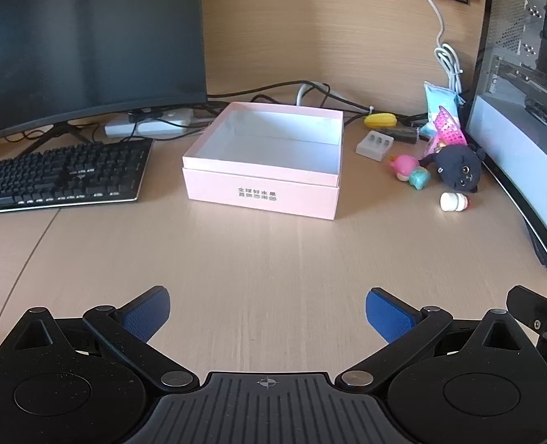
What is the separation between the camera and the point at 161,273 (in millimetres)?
326

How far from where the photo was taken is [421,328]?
82mm

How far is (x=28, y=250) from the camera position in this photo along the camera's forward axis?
0.339m

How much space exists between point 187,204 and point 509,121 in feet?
1.800

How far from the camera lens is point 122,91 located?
441 mm

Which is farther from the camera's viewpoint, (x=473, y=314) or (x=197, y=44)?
(x=197, y=44)

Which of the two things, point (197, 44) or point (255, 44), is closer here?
point (197, 44)

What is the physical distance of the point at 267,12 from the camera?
1.535 ft

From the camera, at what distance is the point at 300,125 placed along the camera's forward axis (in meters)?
0.503

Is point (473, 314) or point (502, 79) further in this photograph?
point (502, 79)

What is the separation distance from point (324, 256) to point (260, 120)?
0.285 meters

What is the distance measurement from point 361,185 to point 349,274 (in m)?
0.170

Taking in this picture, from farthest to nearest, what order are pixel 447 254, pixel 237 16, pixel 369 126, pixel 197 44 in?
pixel 369 126 → pixel 237 16 → pixel 197 44 → pixel 447 254

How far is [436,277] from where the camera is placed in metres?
0.319

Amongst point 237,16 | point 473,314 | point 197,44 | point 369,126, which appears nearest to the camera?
point 473,314

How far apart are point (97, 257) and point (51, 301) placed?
3.38 inches

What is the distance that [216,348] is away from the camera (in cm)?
26.5

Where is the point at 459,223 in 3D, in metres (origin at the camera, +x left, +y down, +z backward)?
(-0.268, 0.003, -0.384)

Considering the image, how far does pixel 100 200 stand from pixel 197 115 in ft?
0.939

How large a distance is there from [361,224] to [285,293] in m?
0.143

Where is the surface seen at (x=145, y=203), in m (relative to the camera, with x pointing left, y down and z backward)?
(0.184, -0.026, -0.415)

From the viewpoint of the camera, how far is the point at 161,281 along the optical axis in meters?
0.319

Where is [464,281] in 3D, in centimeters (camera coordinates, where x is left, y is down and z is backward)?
(-23.1, 7.2, -31.3)
